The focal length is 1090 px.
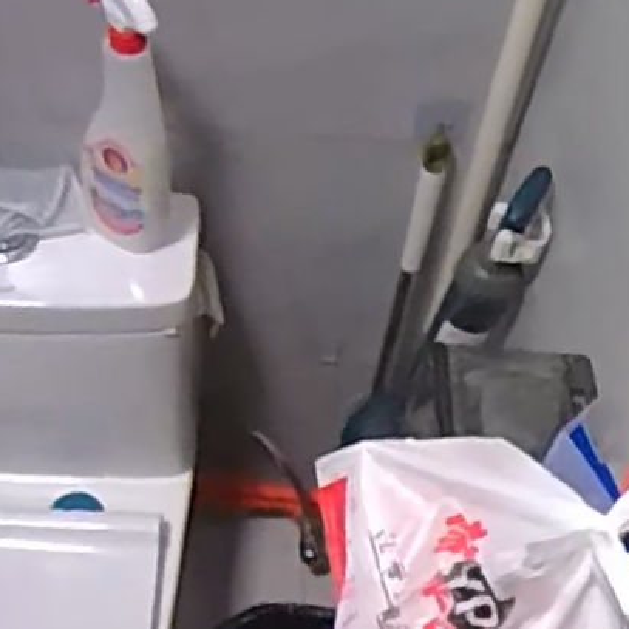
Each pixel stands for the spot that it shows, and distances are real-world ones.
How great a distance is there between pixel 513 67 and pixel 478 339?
258 millimetres

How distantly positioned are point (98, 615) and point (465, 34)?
726 millimetres

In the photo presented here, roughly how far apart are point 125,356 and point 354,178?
351mm

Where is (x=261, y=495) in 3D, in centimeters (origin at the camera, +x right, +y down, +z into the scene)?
(-8.0, 27.4, 162.7)

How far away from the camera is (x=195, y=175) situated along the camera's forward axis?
1.172 meters

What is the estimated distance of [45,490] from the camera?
128.7 cm

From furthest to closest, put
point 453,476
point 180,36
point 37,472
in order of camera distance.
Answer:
1. point 37,472
2. point 180,36
3. point 453,476

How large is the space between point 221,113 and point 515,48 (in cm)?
28.7

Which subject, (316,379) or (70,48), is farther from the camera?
(316,379)

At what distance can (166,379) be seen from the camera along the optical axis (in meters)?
1.301

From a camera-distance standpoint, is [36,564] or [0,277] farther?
[36,564]

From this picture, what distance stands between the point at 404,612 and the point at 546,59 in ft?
2.064

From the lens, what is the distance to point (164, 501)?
133.2 cm

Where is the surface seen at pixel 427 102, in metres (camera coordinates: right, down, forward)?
(0.109, -0.204, 1.098)

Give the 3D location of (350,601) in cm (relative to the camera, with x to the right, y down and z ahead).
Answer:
(2.1, 16.6, 61.5)

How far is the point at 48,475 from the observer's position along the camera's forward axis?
4.287 feet

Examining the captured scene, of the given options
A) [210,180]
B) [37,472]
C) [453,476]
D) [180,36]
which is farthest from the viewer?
[37,472]

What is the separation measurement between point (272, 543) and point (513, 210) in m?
0.814

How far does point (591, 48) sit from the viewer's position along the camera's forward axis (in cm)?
103.3

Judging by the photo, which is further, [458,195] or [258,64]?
[458,195]

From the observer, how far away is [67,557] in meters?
1.201

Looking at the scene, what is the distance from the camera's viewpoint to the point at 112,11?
2.939 ft

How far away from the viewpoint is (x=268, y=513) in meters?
1.642
